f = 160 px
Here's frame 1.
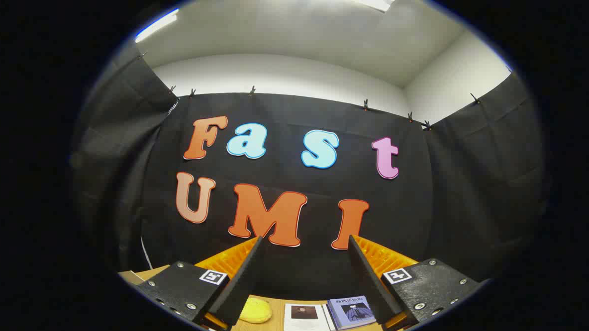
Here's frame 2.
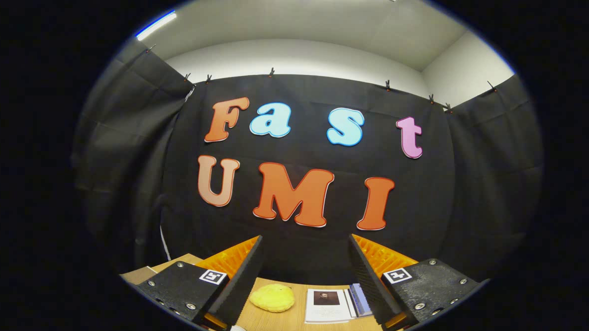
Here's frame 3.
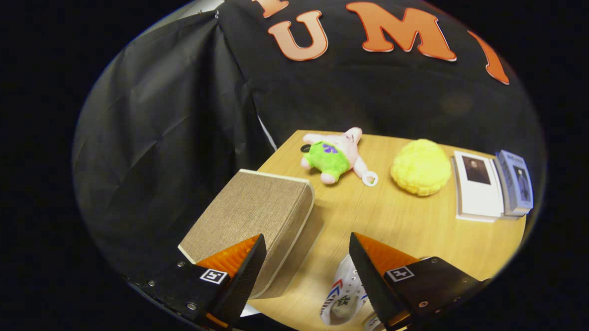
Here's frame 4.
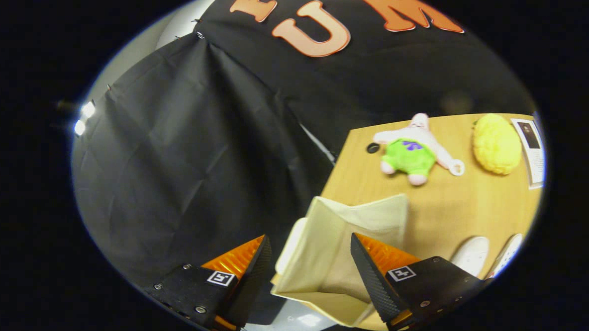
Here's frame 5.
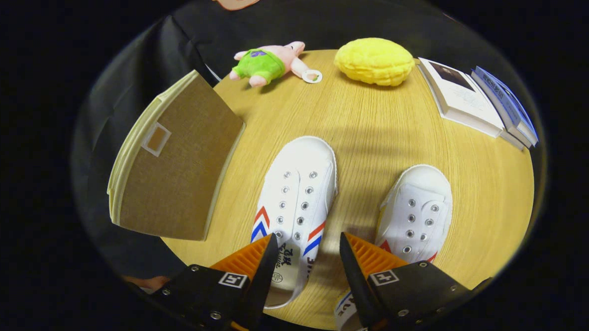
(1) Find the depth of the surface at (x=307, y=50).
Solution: 45.2 cm
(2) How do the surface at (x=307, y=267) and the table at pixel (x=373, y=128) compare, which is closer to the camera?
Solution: The surface at (x=307, y=267)
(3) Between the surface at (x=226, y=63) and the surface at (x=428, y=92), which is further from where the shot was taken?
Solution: The surface at (x=226, y=63)
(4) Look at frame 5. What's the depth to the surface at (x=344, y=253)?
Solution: 10.6 cm
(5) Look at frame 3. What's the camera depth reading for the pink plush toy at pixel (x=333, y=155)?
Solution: 45.1 cm
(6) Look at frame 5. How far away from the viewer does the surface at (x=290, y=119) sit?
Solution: 28.0 cm
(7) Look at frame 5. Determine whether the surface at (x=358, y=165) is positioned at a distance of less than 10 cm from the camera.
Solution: Nope
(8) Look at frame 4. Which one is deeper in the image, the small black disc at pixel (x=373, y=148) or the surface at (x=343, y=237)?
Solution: The small black disc at pixel (x=373, y=148)
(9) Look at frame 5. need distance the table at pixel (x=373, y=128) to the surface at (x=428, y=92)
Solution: 18.4 cm
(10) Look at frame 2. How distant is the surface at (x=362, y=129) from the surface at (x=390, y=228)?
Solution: 63.6 cm
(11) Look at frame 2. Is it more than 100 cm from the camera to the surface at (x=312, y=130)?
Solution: Nope
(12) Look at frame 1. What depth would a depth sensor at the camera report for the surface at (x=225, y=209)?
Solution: 74.5 cm
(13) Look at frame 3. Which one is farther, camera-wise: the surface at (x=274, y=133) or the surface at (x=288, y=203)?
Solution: The surface at (x=274, y=133)
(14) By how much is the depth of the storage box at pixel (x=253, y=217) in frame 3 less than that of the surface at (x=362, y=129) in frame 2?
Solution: 56.2 cm
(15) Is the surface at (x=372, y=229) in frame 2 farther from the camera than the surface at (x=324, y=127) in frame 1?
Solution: Nope
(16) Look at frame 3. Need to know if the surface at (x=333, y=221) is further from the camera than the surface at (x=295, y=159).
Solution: Nope
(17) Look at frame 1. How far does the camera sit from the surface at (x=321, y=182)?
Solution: 81.9 cm
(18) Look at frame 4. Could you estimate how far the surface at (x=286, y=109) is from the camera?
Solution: 84.5 cm
